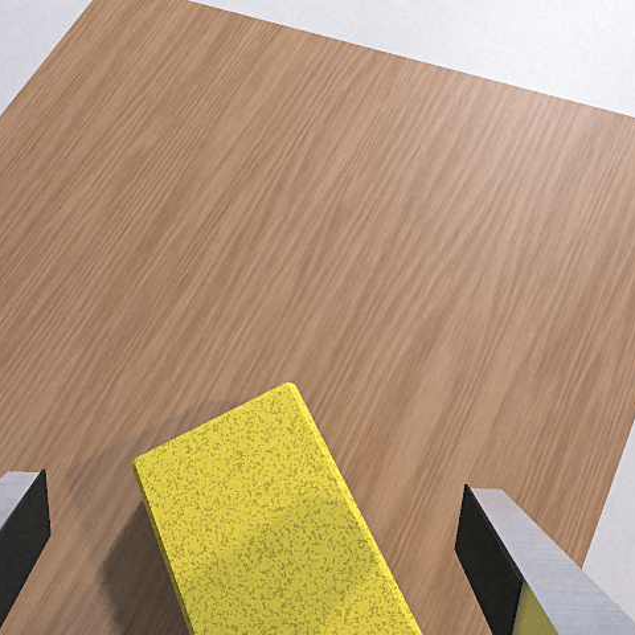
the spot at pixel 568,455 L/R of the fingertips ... right
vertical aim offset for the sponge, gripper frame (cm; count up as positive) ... -2.3
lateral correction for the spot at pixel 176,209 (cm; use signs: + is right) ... -3.5
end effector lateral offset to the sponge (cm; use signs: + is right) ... 0.3
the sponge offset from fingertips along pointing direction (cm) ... 2.3
